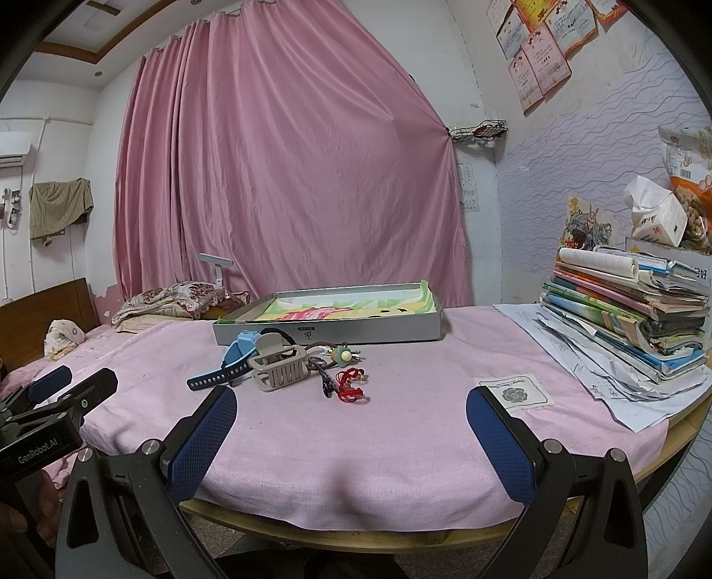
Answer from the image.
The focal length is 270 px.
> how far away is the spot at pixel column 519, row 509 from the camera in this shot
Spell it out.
Eleven centimetres
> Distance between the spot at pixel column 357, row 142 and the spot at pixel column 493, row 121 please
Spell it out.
Seventy-one centimetres
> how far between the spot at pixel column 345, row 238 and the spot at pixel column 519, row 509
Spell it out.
One hundred thirty-nine centimetres
